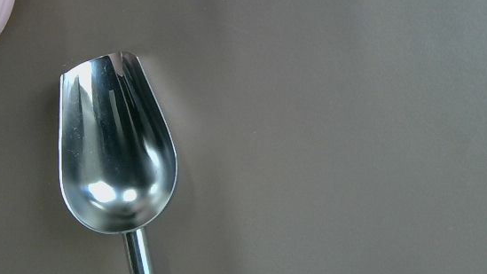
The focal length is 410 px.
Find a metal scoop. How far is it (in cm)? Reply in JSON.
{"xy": [115, 156], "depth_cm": 33.4}
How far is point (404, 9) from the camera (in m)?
0.324
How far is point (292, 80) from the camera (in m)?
0.338
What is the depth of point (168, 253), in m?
0.358
